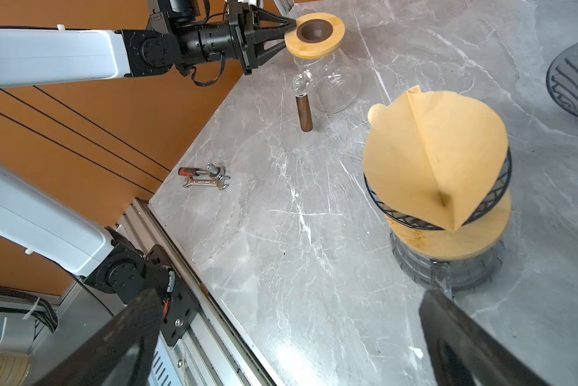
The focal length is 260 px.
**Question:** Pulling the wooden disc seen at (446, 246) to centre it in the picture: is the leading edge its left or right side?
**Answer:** left

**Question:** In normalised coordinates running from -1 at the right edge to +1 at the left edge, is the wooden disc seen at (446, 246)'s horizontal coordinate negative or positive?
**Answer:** negative

